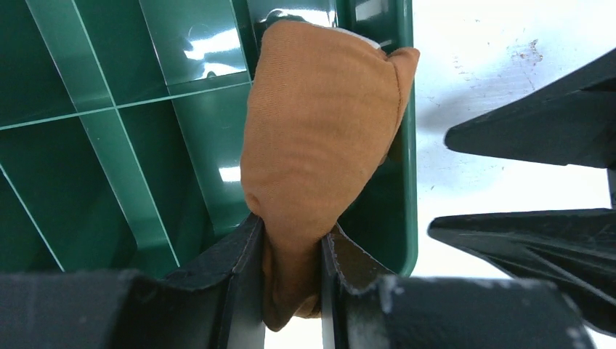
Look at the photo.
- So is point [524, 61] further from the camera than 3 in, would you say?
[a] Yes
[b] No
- [a]
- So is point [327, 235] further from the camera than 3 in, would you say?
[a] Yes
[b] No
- [a]
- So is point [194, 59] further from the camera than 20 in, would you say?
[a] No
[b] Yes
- [a]
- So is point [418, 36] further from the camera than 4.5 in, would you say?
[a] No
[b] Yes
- [b]
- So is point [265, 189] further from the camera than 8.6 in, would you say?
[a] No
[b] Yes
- [a]
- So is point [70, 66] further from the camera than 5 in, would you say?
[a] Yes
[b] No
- [a]
